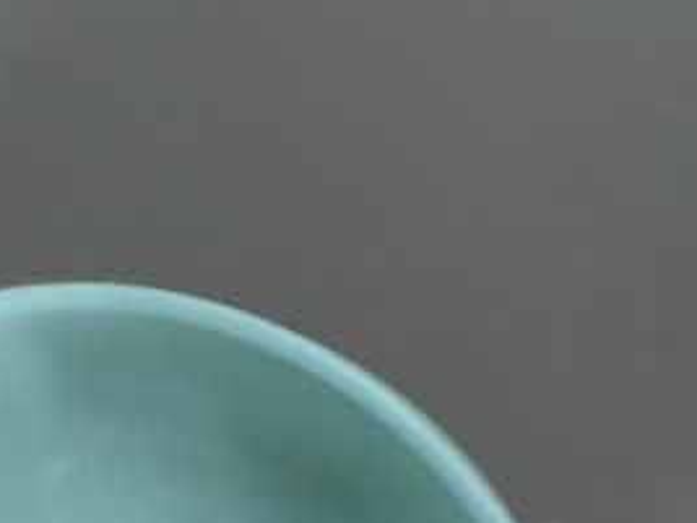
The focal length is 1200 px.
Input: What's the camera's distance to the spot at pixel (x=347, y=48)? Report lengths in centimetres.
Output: 29.9
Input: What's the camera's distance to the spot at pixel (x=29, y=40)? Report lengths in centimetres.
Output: 31.5
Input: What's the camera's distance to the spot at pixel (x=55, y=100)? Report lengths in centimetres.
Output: 31.4
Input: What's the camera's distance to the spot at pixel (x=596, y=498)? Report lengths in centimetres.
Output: 28.6
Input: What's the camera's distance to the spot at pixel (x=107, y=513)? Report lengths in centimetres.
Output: 20.9
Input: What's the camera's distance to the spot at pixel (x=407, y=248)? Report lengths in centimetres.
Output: 29.6
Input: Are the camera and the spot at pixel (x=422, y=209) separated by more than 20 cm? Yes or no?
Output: yes
